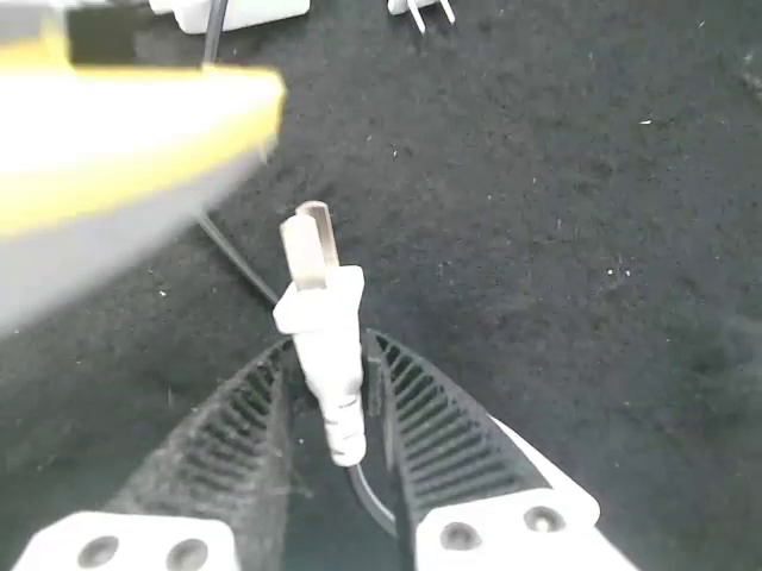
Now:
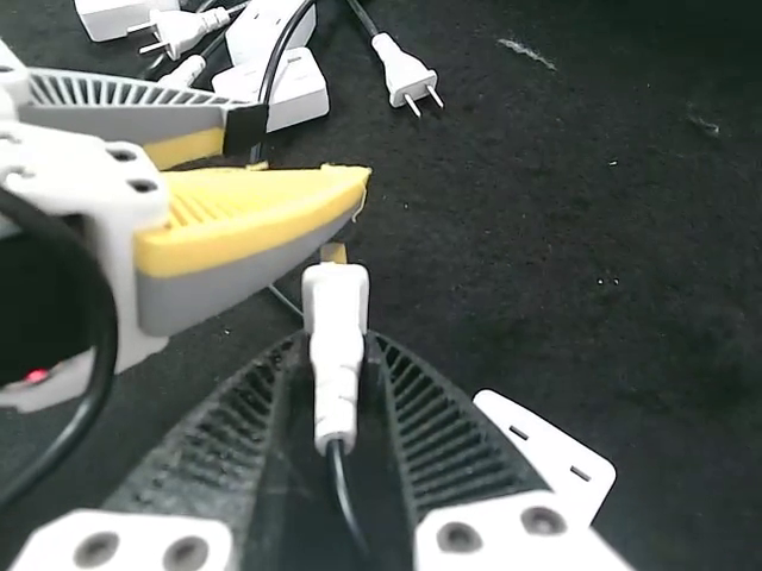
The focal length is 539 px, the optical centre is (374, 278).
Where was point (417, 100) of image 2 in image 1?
[422, 8]
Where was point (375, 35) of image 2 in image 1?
out of view
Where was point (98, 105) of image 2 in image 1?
out of view
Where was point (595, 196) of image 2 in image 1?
[620, 164]
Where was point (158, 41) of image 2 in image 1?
out of view
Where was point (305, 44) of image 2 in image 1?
out of view
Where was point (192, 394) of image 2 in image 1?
[117, 371]
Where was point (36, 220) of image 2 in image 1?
out of view
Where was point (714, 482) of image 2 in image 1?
[696, 510]
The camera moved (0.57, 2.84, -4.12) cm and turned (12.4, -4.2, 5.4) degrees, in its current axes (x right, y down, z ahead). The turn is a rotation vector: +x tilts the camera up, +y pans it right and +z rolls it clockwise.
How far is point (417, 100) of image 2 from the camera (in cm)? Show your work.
Match in image 1: (422, 8)
Lens distortion: small
Corrected for the turn = (422, 8) rotated by (-12.4, 4.2, -5.4) degrees = (438, 135)
Shift in y = 135 - 100 = 35 px
Pixels from centre = 135 - 278 = -143 px
Depth = (focal length * move down - pixels from centre * move ahead) / shift = (539 * 2.84 - (-143) * (-4.12)) / 35 = (1530.76 - 589.16) / 35 = 941.6 / 35 = 26.9 cm
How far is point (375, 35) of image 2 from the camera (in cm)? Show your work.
Match in image 1: out of view, so can't triangulate
Depth by eye ~ 27.6 cm
